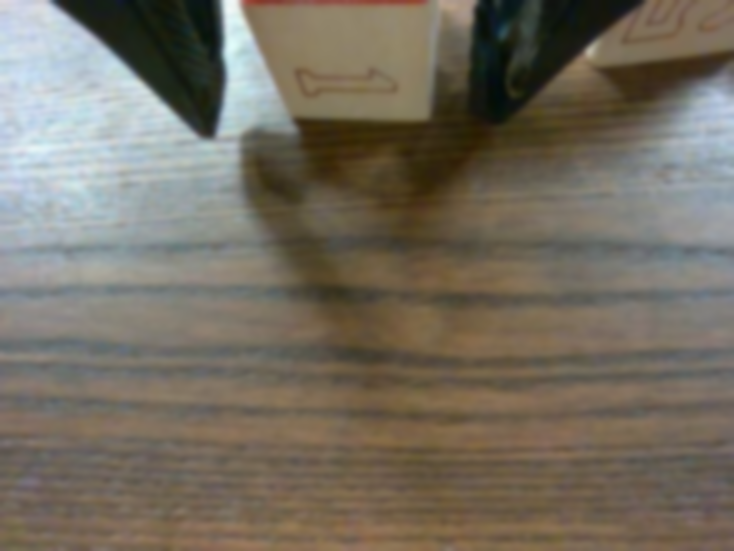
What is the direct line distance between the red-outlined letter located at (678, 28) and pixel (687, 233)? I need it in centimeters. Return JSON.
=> {"value_cm": 3.8}
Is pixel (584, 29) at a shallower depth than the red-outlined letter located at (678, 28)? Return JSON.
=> {"value": true}
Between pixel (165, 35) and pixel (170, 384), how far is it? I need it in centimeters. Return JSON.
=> {"value_cm": 6.0}
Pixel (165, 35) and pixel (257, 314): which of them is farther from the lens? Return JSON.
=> {"value": "pixel (257, 314)"}
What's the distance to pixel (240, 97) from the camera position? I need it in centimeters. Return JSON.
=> {"value_cm": 10.8}
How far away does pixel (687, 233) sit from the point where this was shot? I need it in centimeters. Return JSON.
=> {"value_cm": 9.0}
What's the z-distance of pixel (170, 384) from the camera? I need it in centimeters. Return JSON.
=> {"value_cm": 9.3}
